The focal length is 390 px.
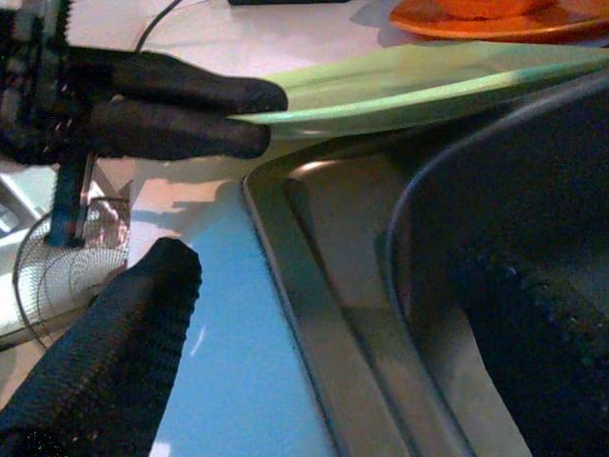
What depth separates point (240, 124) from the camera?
140 mm

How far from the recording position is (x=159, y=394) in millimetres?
72

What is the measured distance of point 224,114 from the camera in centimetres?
14.2

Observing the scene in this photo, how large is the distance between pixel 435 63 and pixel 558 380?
0.27 metres

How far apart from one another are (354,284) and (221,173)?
13.3cm

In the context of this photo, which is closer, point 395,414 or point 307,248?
point 395,414

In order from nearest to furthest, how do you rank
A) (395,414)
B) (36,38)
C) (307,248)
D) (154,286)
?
(154,286) < (395,414) < (36,38) < (307,248)

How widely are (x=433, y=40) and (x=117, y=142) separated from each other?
28.7cm

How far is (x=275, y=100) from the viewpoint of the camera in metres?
0.15

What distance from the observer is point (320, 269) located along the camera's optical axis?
6.44 inches

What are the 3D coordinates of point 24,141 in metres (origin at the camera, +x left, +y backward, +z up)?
(0.100, -0.134, 0.028)

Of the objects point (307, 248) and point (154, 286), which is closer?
point (154, 286)

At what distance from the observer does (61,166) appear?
0.16 meters

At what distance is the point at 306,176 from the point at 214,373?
0.12 m

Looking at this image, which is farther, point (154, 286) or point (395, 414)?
point (395, 414)

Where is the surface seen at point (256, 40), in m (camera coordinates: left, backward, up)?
(0.063, -0.485, 0.230)

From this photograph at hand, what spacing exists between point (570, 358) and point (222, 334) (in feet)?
0.40

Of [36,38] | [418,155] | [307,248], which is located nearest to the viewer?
[36,38]

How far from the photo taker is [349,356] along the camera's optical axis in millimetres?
129

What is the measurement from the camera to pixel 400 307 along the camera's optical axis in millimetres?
153

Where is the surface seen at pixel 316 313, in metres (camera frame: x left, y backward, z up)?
(-0.004, -0.146, -0.036)

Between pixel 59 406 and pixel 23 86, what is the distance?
0.405ft

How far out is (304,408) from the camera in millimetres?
121
